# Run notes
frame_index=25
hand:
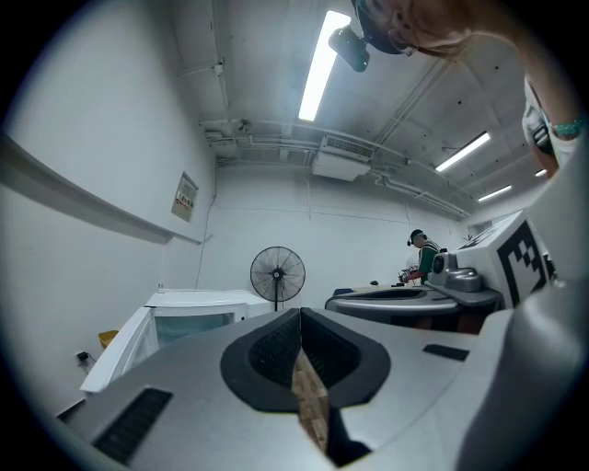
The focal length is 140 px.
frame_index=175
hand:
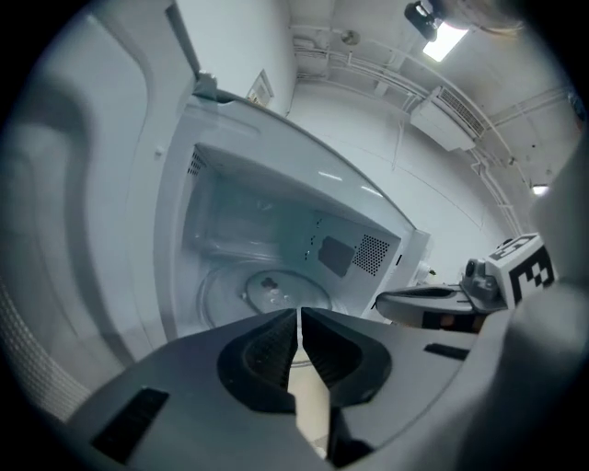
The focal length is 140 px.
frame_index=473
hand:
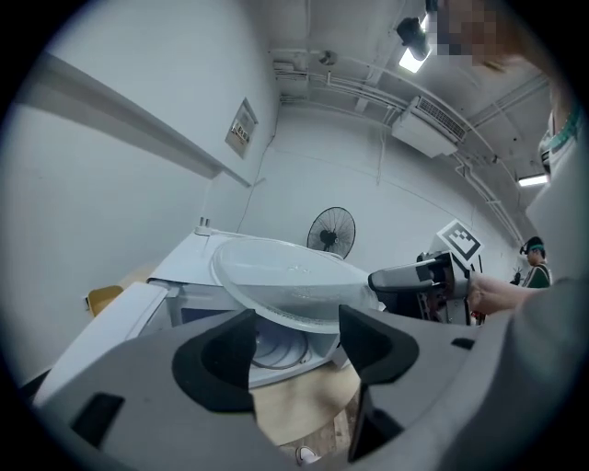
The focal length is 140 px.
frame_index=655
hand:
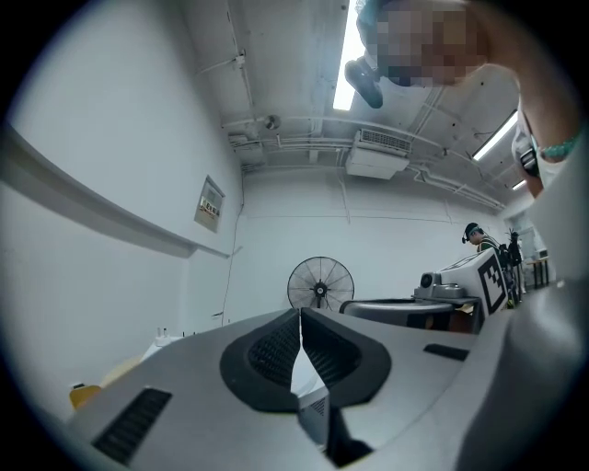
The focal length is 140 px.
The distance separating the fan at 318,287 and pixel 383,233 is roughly 135 centimeters.
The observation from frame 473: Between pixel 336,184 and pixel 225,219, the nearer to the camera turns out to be pixel 225,219.
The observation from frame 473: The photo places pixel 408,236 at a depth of 181 centimeters.
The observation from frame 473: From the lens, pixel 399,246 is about 183 centimeters away.
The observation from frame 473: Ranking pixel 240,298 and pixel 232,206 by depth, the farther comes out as pixel 232,206.
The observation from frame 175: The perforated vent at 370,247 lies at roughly 25 centimeters from the camera.
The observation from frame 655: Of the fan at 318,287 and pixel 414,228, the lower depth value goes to the fan at 318,287.
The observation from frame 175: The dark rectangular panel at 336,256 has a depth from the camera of 32 centimeters.
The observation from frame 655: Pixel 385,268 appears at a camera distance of 182 centimeters.
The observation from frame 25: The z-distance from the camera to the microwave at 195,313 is 36 centimeters.
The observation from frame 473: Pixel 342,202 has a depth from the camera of 185 centimeters.
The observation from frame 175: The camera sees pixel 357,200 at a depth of 12 centimeters.
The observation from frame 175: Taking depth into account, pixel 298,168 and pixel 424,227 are 256 centimeters apart.
